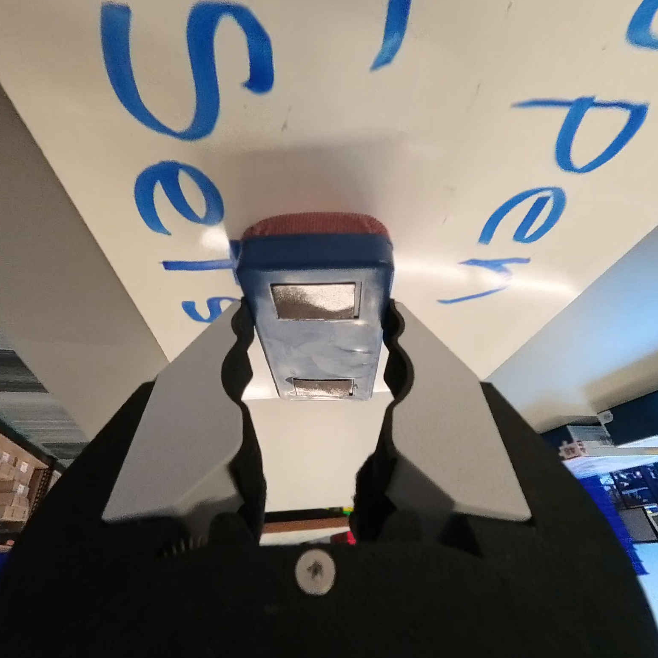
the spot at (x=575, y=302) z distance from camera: 20 cm
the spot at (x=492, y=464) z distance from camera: 7 cm
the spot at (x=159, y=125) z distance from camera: 10 cm
